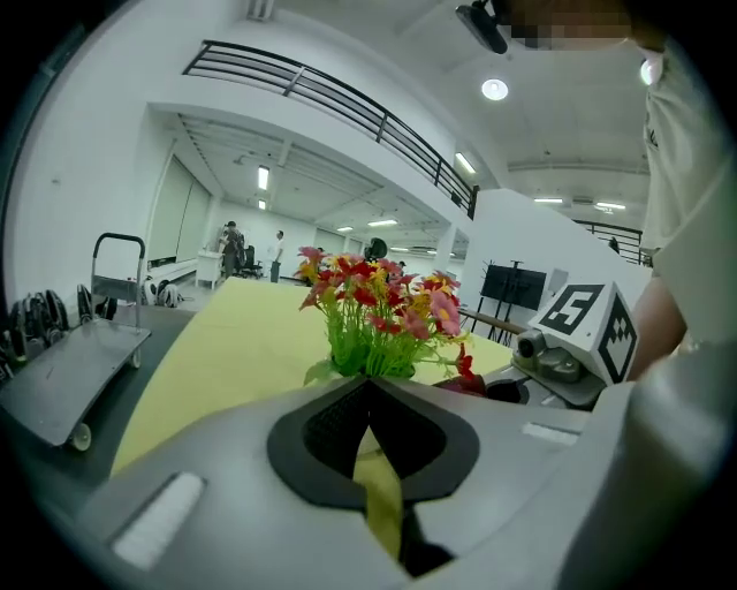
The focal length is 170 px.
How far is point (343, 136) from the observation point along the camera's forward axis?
1861 millimetres

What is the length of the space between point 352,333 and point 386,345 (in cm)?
3.7

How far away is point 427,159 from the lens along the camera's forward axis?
9.663ft

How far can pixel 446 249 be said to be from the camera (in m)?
3.69

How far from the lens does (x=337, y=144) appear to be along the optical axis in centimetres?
187.2

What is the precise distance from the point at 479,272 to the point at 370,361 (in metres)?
4.38

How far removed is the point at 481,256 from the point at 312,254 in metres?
4.52

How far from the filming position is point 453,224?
3527 millimetres

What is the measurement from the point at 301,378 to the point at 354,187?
3997 mm

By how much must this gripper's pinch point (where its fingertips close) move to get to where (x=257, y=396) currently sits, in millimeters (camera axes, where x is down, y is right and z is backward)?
(76, -144, -64)

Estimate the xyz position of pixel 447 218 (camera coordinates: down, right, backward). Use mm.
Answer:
(-1556, 1679, -3343)

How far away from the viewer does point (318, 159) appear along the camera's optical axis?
99.87 inches

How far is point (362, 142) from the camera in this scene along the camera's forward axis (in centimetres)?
200.2

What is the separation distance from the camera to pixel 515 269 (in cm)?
280.9

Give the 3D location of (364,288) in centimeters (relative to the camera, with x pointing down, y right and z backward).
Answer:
(-0.3, -0.3, -16.9)

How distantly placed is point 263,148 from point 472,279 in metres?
5.06

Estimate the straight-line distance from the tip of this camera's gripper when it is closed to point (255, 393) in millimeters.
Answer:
181

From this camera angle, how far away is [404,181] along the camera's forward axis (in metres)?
2.55

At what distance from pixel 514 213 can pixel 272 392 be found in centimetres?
491.8

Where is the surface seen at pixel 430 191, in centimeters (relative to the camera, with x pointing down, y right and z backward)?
(-186.1, 115.5, -288.3)
